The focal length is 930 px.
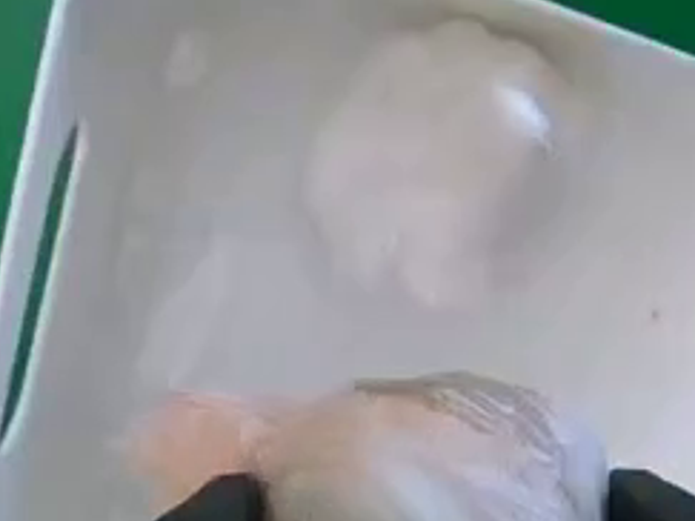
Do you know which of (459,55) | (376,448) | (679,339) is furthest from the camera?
(679,339)

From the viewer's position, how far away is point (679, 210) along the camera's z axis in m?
0.220

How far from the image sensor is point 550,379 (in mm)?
229

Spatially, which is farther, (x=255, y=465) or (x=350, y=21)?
(x=350, y=21)

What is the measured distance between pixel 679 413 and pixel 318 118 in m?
0.119

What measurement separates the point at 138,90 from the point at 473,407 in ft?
0.414

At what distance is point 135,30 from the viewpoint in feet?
0.644

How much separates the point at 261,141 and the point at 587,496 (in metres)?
0.127

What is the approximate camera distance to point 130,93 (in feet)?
0.654

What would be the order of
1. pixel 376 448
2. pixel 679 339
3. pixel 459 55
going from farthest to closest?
pixel 679 339 > pixel 459 55 > pixel 376 448

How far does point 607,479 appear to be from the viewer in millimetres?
102

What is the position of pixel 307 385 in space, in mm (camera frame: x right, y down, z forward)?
(-10, 30, 222)

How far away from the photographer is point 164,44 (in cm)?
19.8

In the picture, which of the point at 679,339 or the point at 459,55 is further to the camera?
the point at 679,339

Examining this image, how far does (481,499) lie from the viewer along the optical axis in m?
0.094

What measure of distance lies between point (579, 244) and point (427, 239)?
0.120 feet

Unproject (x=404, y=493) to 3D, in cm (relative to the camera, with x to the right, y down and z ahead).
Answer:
(0.6, 2.4, 9.4)

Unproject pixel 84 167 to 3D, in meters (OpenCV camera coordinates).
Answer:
(-0.057, -0.020, 0.203)

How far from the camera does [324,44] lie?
20.2cm

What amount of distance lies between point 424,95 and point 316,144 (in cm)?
2.6

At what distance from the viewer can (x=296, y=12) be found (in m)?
0.199

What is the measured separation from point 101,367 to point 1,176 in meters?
0.048

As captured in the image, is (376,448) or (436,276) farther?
(436,276)
